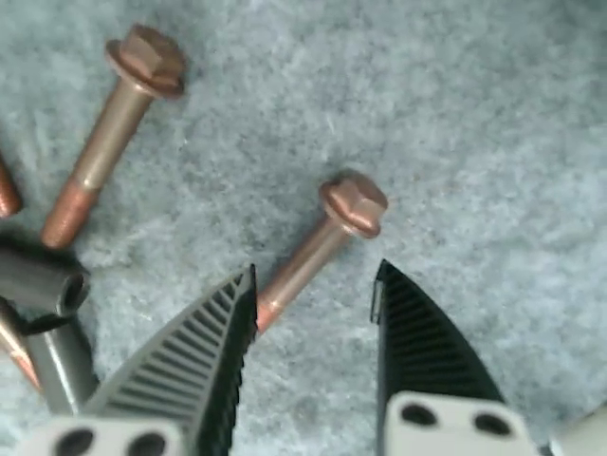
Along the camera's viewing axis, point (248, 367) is 0.155 m out.
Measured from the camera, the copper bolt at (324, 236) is 0.123 m away.
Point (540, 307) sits 0.134 m from the camera.
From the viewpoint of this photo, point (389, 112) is 0.120 m away.
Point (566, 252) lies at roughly 0.127 m from the camera.
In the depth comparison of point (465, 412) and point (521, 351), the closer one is point (465, 412).
